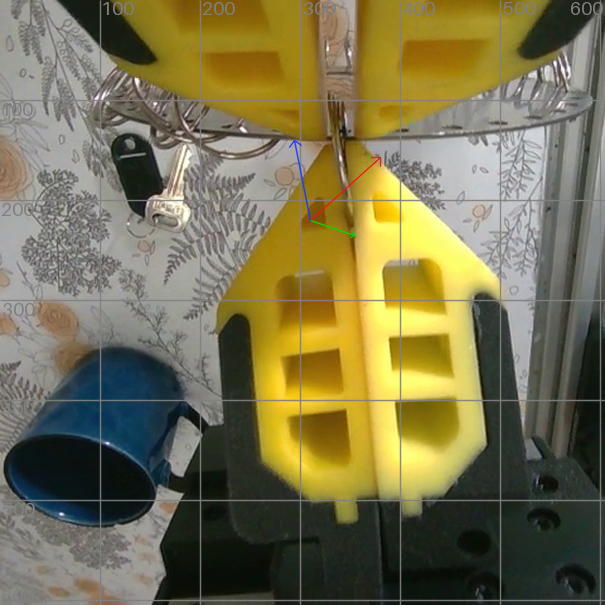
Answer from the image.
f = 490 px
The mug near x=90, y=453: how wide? The estimated width of the mug near x=90, y=453 is 8.8 centimeters.
